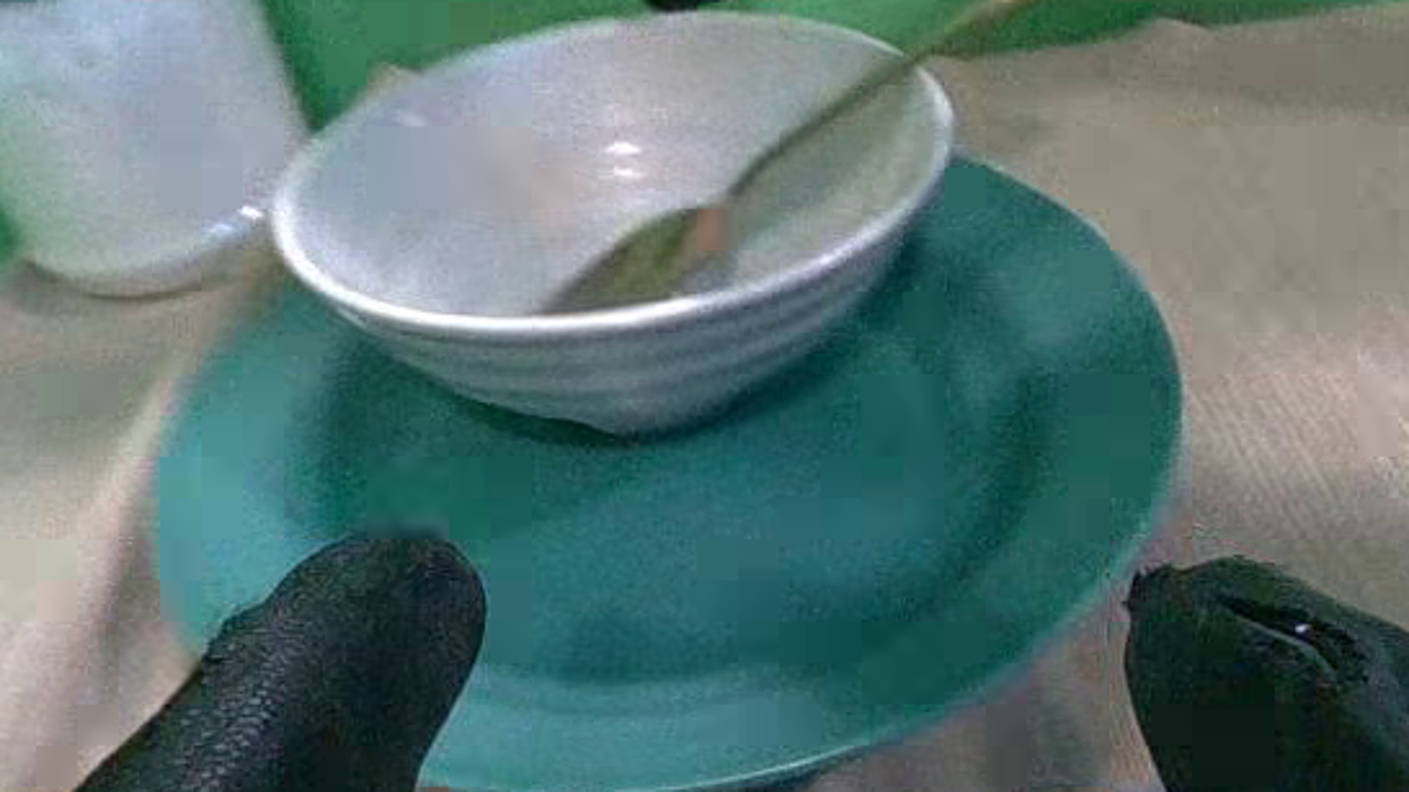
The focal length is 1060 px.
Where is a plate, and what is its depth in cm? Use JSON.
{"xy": [744, 599], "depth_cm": 21.5}
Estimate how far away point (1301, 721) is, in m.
0.073
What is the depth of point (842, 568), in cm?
21.7
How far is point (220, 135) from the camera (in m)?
0.334
